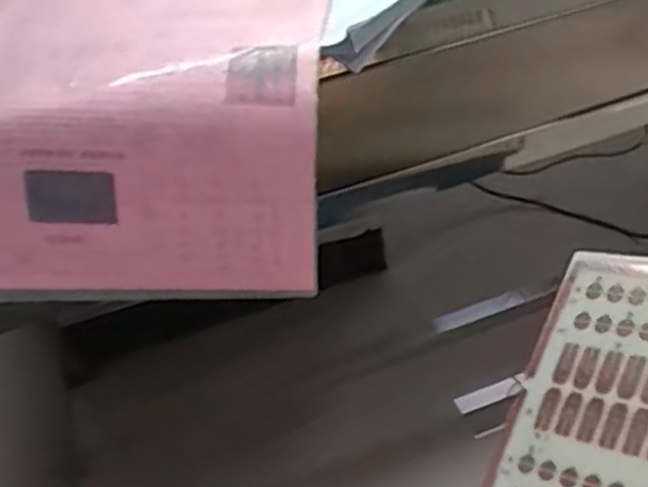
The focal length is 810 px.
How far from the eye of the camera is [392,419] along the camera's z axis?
112.4 cm

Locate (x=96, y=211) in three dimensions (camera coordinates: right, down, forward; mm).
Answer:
(-125, -17, 463)

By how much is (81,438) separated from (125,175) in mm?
684

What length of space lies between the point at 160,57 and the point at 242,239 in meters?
0.112

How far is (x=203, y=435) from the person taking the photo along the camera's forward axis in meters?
1.083

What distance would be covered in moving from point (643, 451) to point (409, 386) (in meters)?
0.817

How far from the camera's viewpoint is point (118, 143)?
45.8 cm

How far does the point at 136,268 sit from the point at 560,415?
0.252m

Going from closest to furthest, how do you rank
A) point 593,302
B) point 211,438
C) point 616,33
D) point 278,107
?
point 593,302, point 278,107, point 616,33, point 211,438

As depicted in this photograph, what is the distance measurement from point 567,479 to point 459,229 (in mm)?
1169

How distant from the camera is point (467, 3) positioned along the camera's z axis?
52.8 centimetres

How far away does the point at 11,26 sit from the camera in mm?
489

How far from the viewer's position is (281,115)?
453mm

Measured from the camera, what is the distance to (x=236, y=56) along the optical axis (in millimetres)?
471

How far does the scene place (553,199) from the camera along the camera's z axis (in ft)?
4.940

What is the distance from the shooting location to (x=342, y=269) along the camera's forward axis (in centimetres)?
134.3

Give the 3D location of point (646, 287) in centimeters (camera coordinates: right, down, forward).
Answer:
(15.1, 2.1, 36.9)

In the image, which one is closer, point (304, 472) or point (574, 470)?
point (574, 470)

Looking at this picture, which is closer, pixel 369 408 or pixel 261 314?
pixel 369 408

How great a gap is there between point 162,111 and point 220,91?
3.3cm

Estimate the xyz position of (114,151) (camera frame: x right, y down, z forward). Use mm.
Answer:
(-114, -50, 461)

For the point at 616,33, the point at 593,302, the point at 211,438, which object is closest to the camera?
the point at 593,302

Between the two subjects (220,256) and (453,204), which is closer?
(220,256)
